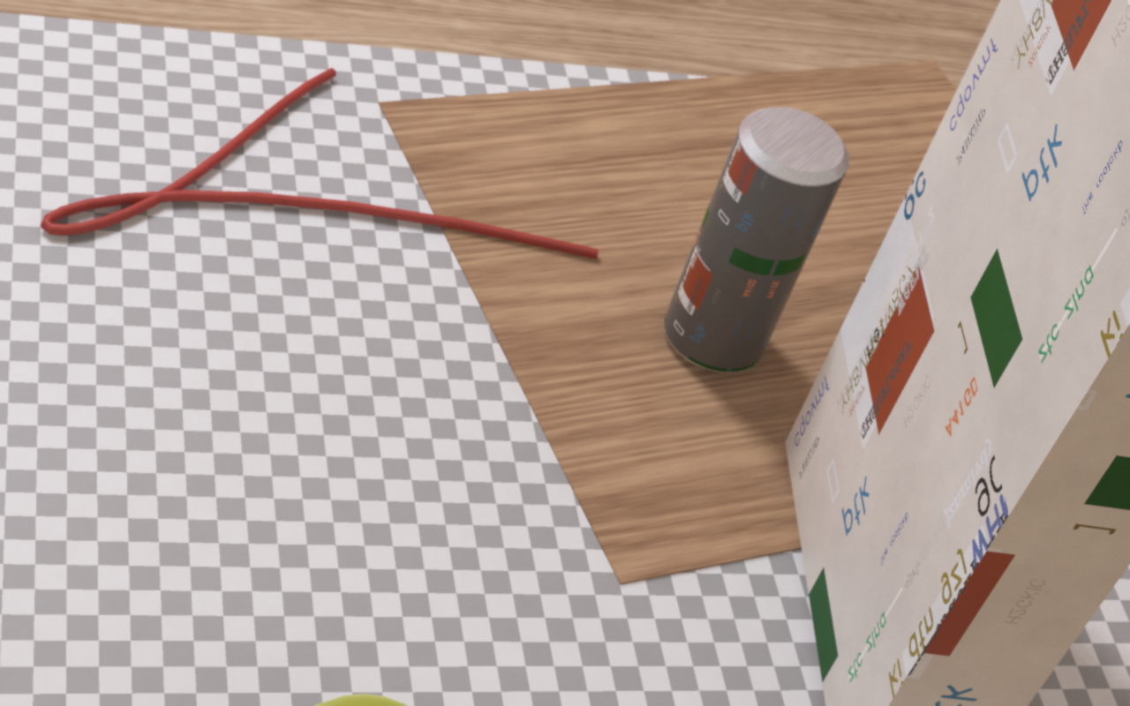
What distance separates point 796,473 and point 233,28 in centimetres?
139.6

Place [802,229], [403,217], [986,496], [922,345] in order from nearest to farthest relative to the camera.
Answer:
1. [986,496]
2. [922,345]
3. [802,229]
4. [403,217]

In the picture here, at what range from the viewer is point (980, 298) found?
0.751 metres

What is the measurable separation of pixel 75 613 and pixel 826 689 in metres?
0.318

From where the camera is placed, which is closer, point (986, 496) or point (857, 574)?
point (986, 496)

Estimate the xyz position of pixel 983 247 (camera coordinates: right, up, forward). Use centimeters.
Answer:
(16.0, 4.0, 75.5)

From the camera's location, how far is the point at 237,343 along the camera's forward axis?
0.917 meters

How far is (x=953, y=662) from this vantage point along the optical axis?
76.3 centimetres

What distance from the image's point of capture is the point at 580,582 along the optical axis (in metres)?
0.869

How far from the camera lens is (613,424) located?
0.938 metres

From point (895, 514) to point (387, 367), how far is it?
0.848 feet

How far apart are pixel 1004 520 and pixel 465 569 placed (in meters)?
0.255

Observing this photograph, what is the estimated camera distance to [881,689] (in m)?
0.792

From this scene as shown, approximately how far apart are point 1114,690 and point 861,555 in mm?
157

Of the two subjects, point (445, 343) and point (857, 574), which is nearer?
point (857, 574)

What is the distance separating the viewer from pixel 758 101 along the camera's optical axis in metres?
1.147

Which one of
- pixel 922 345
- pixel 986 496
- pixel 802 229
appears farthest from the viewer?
pixel 802 229

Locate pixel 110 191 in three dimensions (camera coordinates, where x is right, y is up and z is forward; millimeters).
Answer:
(-222, 79, 967)

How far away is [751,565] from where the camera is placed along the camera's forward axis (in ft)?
2.951

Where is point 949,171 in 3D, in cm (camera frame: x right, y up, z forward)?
(15.6, 7.3, 79.9)

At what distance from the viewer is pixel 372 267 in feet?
3.196

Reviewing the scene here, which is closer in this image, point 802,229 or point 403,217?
point 802,229

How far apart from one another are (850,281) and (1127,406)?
1.311ft
